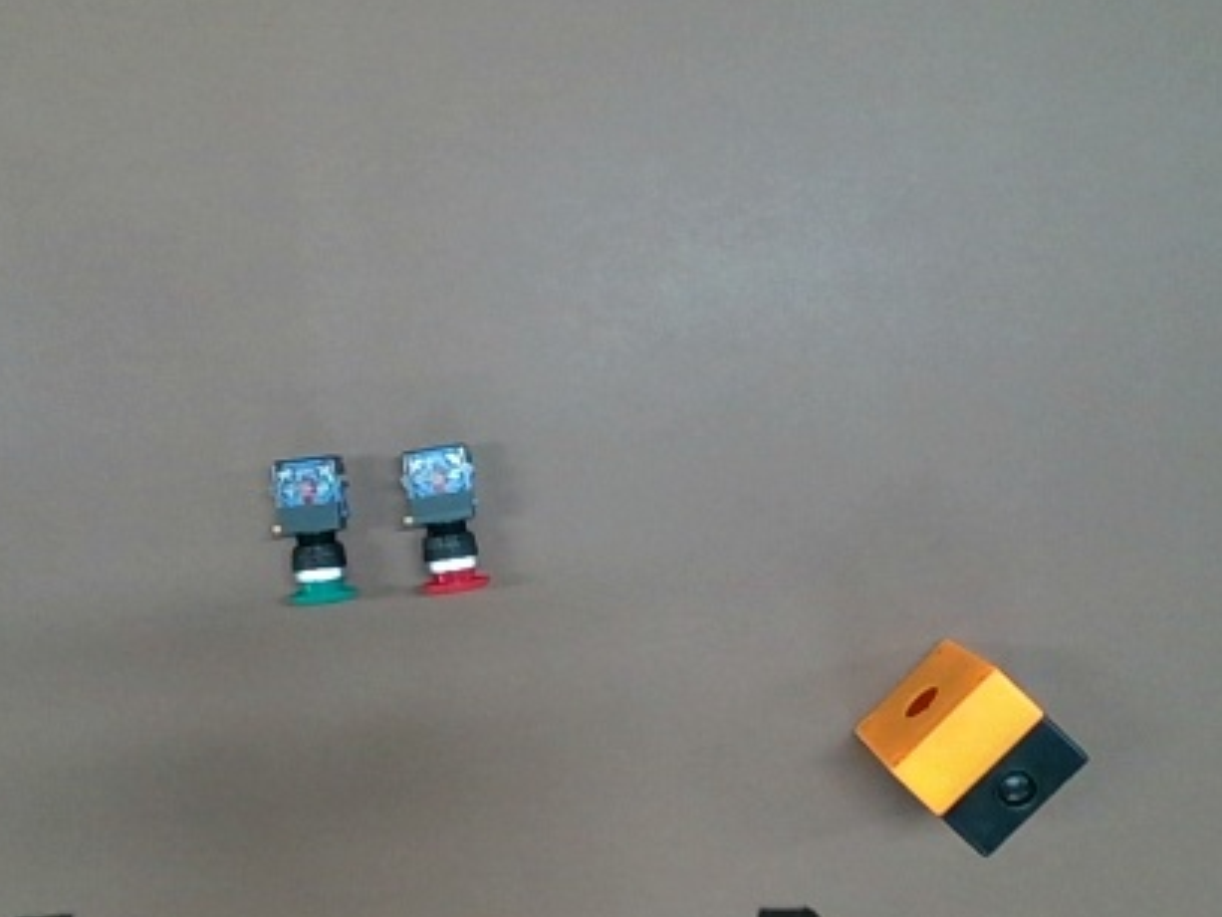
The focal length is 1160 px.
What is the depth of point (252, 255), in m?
0.628
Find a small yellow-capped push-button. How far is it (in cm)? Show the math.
Location: (975, 748)
Endpoints: (904, 678), (1033, 807)
Apparent size = √((1033 − 904)² + (807 − 678)²) = 182 px
Actual size ≈ 9.0 cm
Distance from the camera = focal length × actual size / apparent size = 1160 × 9.0 / 182 = 57.4 cm
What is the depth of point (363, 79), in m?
0.616
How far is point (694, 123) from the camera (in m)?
0.610
